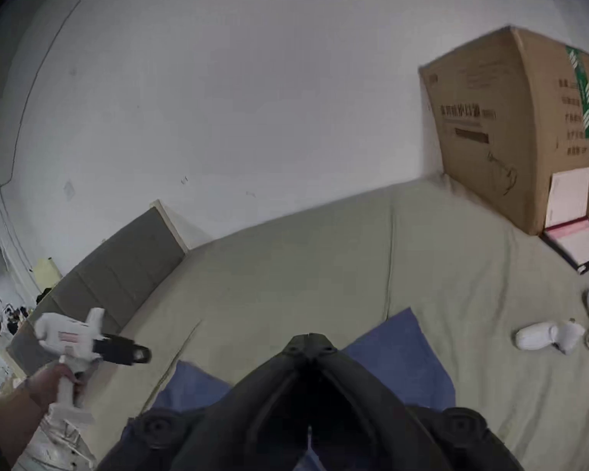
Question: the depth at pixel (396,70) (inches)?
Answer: 26.9 in.

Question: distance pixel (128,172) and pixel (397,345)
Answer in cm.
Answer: 161.7 cm.

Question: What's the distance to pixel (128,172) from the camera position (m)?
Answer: 1.128 m.

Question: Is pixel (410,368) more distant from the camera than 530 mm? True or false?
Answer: False.

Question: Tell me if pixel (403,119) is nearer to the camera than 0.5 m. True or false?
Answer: False.

